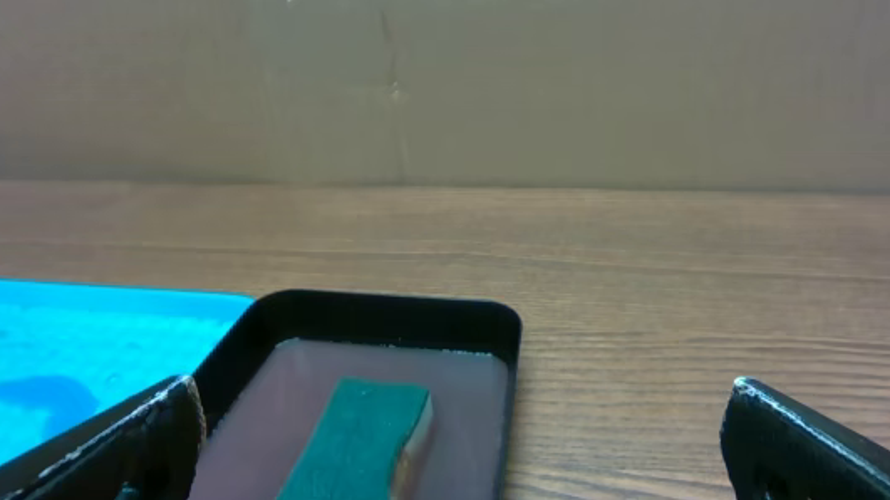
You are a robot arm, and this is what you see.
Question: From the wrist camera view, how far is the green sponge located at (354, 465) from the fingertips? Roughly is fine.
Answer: 19cm

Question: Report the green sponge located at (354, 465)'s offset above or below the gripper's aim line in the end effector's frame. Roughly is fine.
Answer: 15cm down

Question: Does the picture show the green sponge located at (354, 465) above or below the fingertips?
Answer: below

